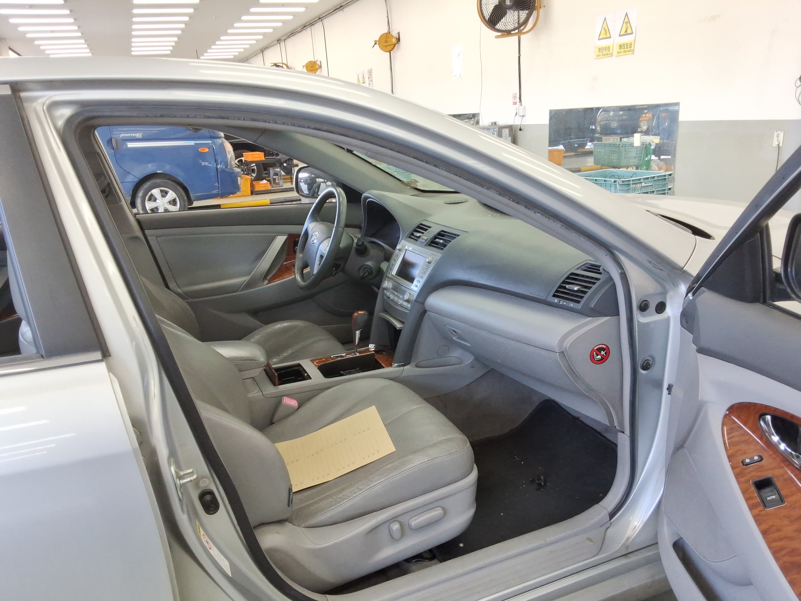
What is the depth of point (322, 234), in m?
2.228
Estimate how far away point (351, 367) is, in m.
1.978
